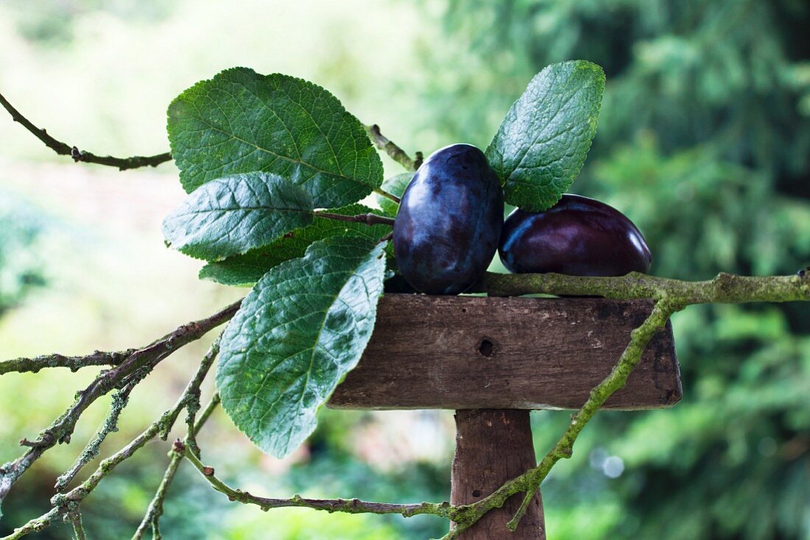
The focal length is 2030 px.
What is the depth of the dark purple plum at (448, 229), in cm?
66.6
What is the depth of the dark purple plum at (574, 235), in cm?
68.8
